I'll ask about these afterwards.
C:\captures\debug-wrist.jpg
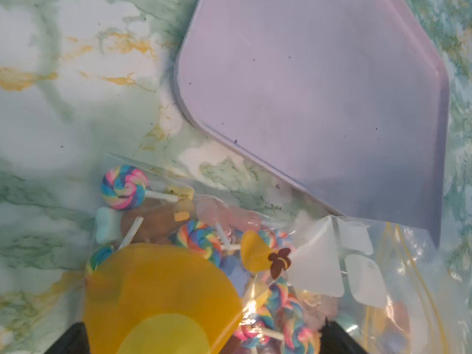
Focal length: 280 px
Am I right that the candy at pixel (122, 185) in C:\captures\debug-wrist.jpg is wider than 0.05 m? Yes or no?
No

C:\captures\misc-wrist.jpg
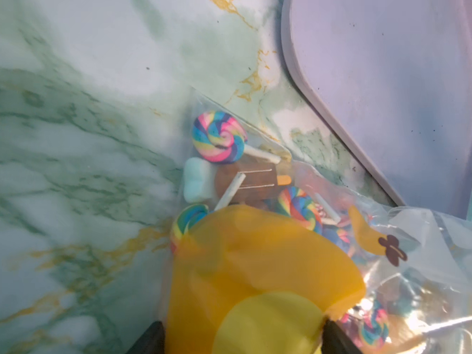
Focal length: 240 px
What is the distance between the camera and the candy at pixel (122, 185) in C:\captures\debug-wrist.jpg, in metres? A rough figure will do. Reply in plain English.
Measured from the camera, the candy at pixel (122, 185) in C:\captures\debug-wrist.jpg is 0.16 m away.

